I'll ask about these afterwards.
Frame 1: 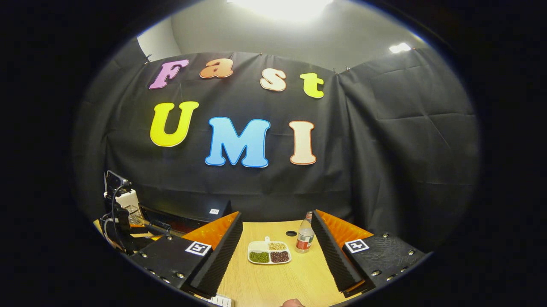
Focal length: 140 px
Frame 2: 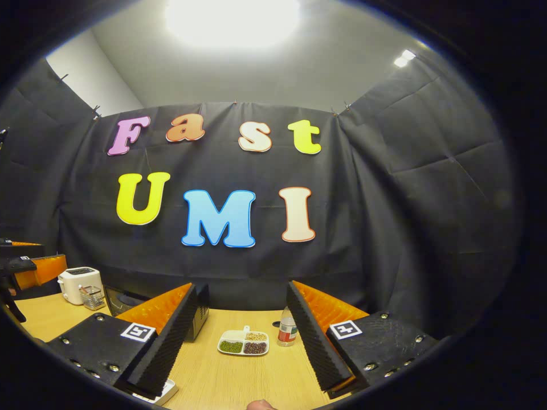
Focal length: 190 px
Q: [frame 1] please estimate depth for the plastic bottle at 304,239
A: Along the camera's viewing axis, the plastic bottle at 304,239 is 364 mm out.
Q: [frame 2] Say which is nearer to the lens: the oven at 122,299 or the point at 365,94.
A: Between the point at 365,94 and the oven at 122,299, the nearer to the camera turns out to be the oven at 122,299.
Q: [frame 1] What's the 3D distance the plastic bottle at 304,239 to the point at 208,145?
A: As the crow flies, the plastic bottle at 304,239 to the point at 208,145 is 638 mm.
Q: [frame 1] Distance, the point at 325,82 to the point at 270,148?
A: Measured in 3D, the distance from the point at 325,82 to the point at 270,148 is 754 mm.
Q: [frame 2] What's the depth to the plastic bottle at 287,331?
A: The range from the camera to the plastic bottle at 287,331 is 391 mm.
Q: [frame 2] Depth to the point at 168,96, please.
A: The camera sees the point at 168,96 at a depth of 1827 mm.
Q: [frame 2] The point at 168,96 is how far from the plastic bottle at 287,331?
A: From the plastic bottle at 287,331 to the point at 168,96 it is 2955 mm.
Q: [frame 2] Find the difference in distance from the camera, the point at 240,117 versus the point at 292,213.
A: Depth-wise, the point at 240,117 exceeds the point at 292,213 by 133 mm.
